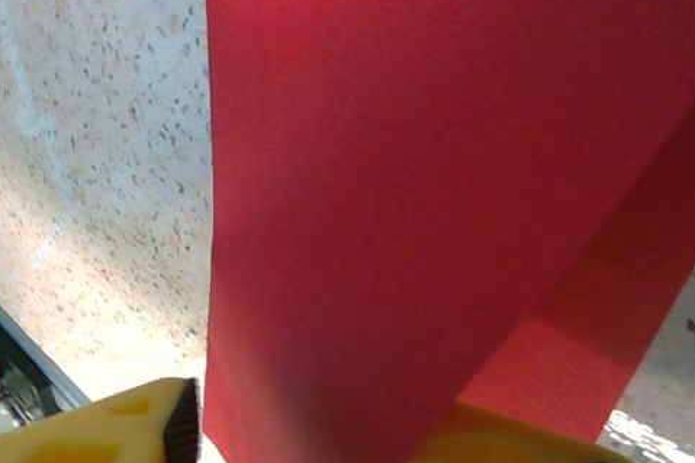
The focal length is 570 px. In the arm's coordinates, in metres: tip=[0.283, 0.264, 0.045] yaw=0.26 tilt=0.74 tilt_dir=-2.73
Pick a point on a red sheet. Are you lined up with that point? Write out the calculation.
Red sheet: at (465, 35)
Where the gripper would land, going straight down: (349, 335)
Gap right in the image ≈ 0.005 m
Gap up in the image ≈ 0.054 m
Image right, in the arm's axes = (cos(yaw), sin(yaw)) = (cos(0.26), sin(0.26)) = (0.966, 0.257)
Image up, in the arm's axes = (-sin(yaw), cos(yaw)) = (-0.257, 0.966)
Move = gap right × image right + gap up × image up = 0.005 × (0.966, 0.257) + 0.054 × (-0.257, 0.966) = (-0.009, 0.053) m
Goal = tip + move = (0.283, 0.264) + (-0.009, 0.053) = (0.274, 0.317) m
Distance to move = √((-0.009)² + 0.053²) = 0.054 m
Lined up (within 0.02 m)? 0.054 ≥ 0.02, so no
